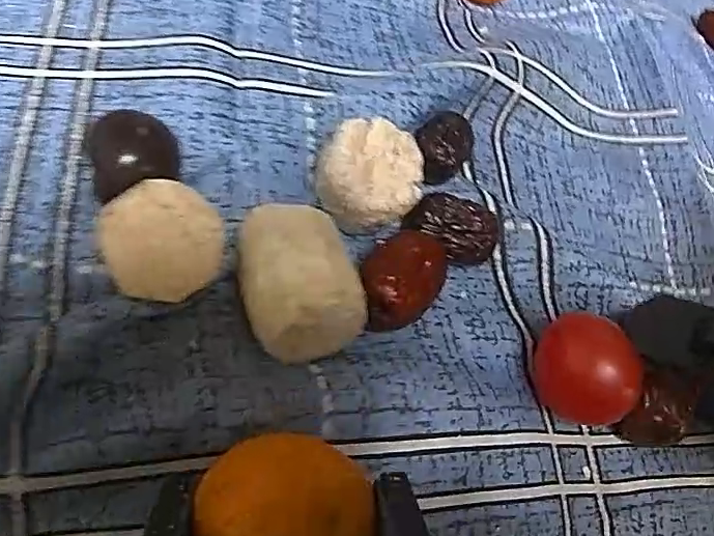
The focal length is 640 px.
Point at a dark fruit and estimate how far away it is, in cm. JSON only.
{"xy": [401, 274], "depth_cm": 15.9}
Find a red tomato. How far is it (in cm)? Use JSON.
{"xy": [586, 367], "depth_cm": 14.9}
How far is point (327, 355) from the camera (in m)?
0.159
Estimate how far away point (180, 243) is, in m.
0.141
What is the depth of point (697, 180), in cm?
22.3
